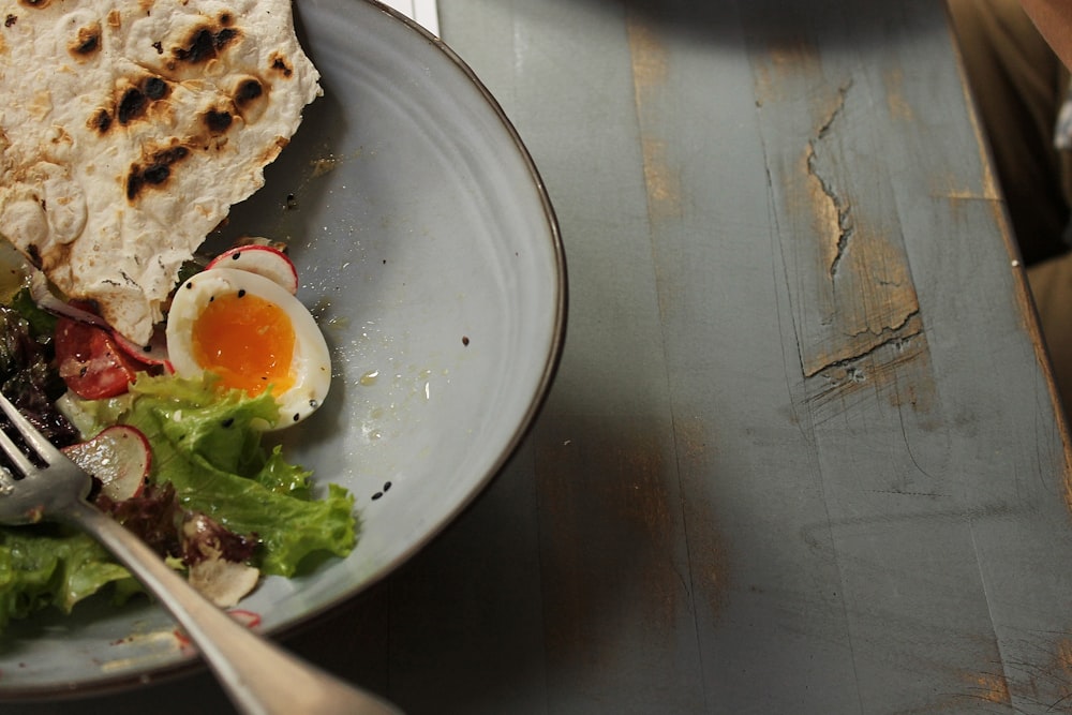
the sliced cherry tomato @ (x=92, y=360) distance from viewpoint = 43 cm.
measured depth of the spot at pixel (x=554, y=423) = 46 cm.
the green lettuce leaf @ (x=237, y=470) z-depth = 41 cm.
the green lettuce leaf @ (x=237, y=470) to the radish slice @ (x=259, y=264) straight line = 7 cm.
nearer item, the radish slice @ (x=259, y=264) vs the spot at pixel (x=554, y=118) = The radish slice @ (x=259, y=264).
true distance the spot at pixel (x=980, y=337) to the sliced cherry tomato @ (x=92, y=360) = 30 cm.
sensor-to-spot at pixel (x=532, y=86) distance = 54 cm.
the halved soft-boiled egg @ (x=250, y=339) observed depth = 44 cm.
